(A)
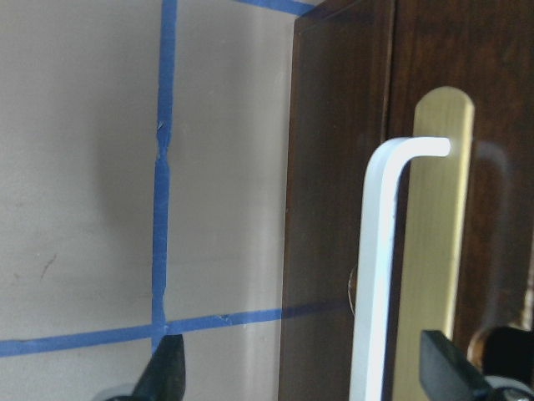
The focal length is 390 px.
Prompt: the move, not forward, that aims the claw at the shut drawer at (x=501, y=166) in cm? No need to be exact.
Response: 8 centimetres right and 7 centimetres up should do it.

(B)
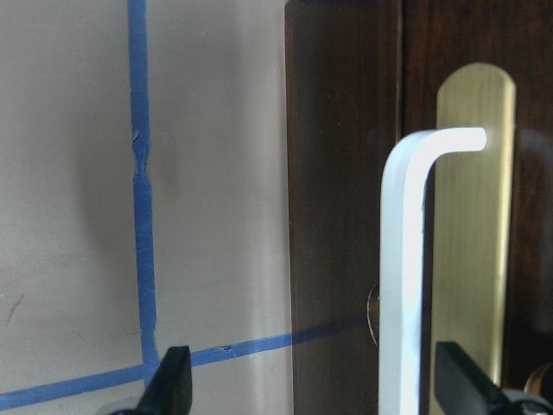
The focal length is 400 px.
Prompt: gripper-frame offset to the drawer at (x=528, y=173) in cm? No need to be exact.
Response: 7 centimetres right, 7 centimetres up and 3 centimetres back, gripper frame.

